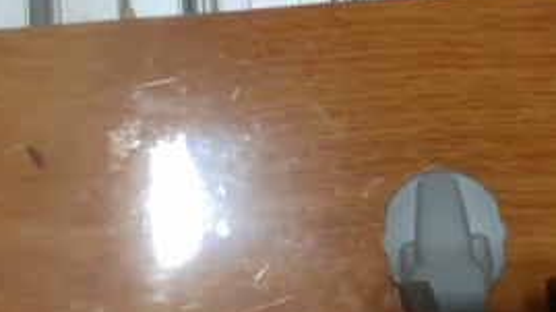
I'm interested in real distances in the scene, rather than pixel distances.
The straight-line distance between the point at (385, 290) and the point at (257, 52) is 0.08 m.
Relative to the camera, the point at (379, 15) sits at a depth of 0.28 m.
The direct distance between the point at (87, 116) and the point at (54, 1) works out to 0.04 m.
The camera is separated from the point at (156, 246) by 0.27 m.
In this image, the depth of the point at (54, 1) is roughly 0.28 m.
From the viewpoint of this photo, the point at (257, 52) is 0.28 m away.
